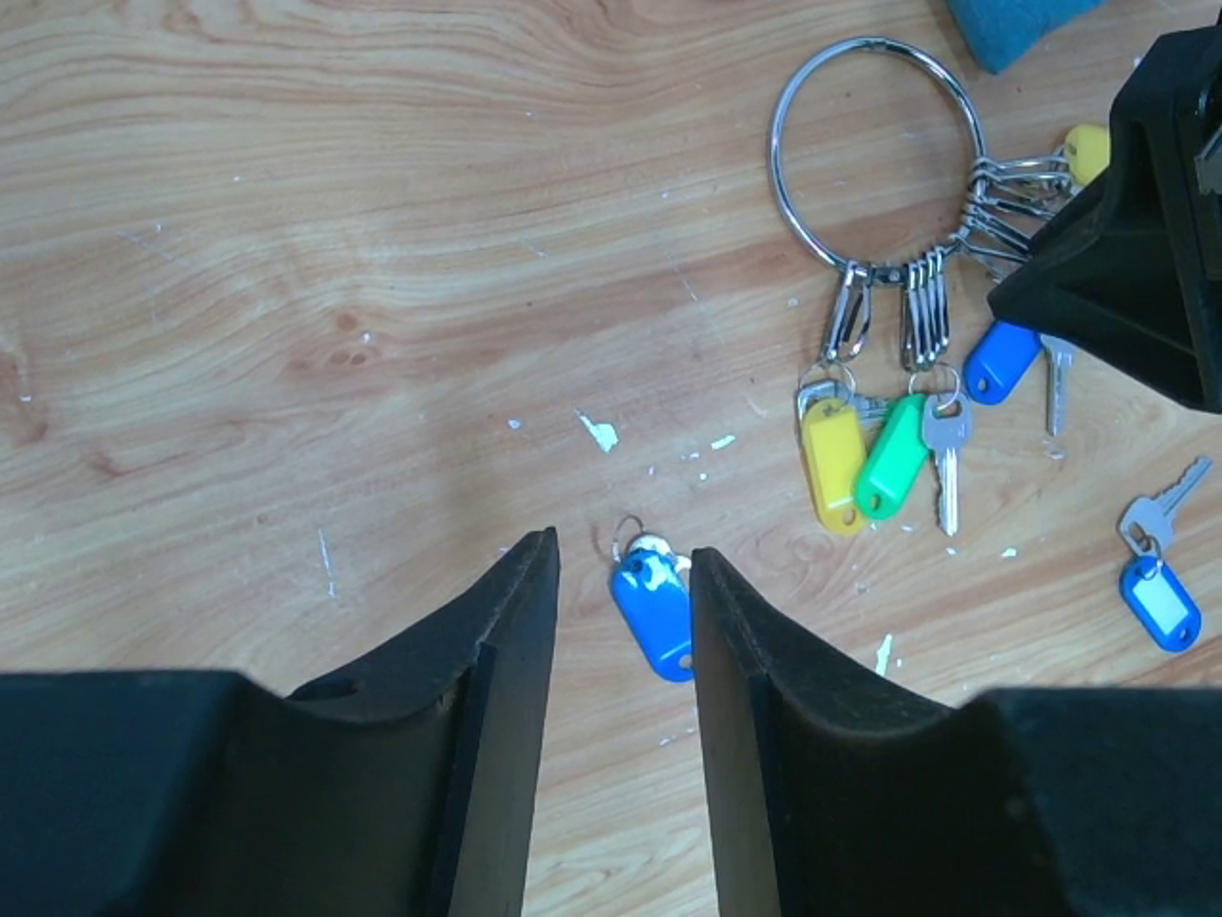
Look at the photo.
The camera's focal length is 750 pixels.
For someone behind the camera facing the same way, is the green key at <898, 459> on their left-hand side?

No.

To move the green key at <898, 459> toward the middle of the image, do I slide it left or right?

Left.

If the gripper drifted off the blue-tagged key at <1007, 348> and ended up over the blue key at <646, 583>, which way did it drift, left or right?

Left.

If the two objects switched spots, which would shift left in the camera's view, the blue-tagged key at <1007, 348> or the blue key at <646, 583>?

The blue-tagged key.

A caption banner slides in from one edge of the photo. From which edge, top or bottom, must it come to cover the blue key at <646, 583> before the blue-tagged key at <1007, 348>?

Bottom.

